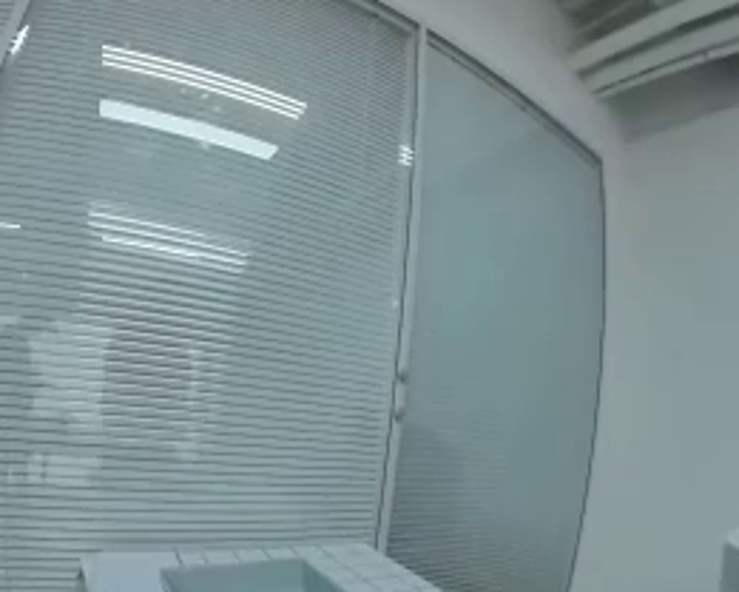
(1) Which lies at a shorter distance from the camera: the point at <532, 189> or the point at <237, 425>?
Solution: point at <237, 425>
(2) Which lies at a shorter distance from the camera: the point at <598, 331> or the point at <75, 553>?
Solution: point at <75, 553>
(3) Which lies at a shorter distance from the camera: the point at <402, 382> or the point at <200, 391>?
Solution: point at <200, 391>
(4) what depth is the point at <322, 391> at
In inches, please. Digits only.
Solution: 39.1
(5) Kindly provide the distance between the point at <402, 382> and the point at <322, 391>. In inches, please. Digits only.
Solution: 8.8
